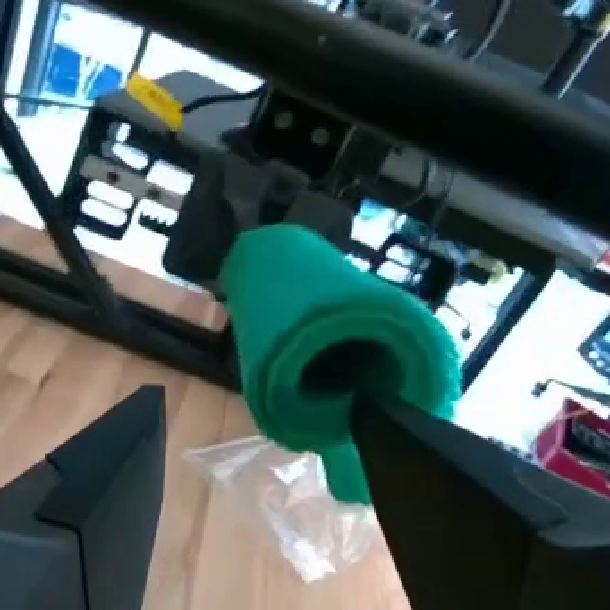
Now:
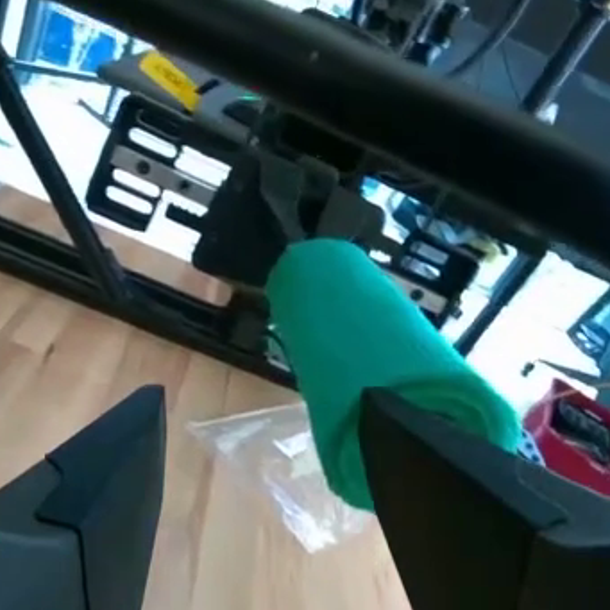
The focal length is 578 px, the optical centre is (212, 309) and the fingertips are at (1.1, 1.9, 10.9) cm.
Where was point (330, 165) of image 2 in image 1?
[300, 171]
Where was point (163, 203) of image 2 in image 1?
[136, 213]
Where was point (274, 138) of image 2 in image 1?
[245, 146]
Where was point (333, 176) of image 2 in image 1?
[303, 181]
